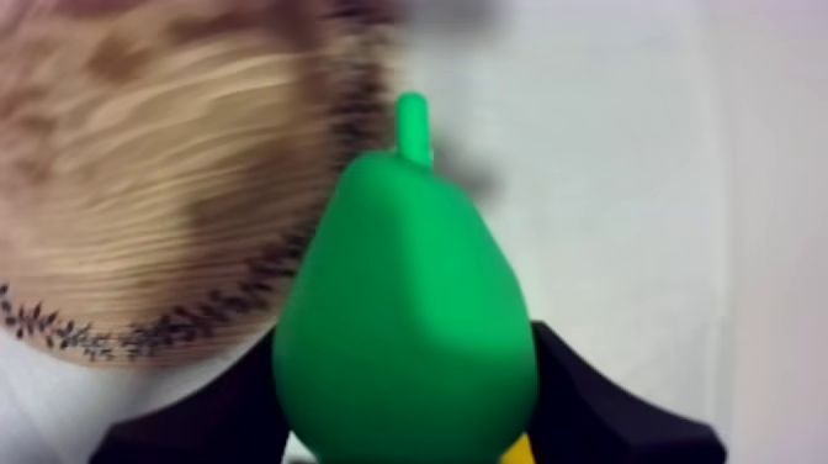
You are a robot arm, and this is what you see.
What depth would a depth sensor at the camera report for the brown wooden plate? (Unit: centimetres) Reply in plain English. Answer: I'd estimate 21.6 centimetres.
